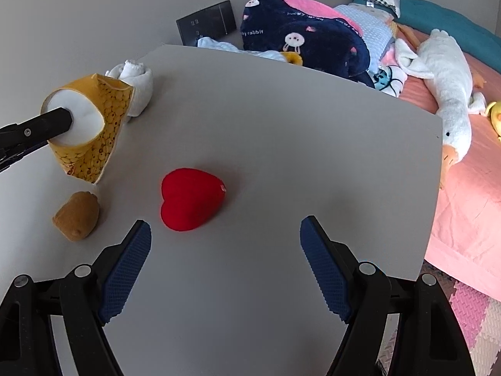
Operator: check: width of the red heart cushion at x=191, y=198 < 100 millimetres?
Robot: yes
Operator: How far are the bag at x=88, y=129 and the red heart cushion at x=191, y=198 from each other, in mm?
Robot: 92
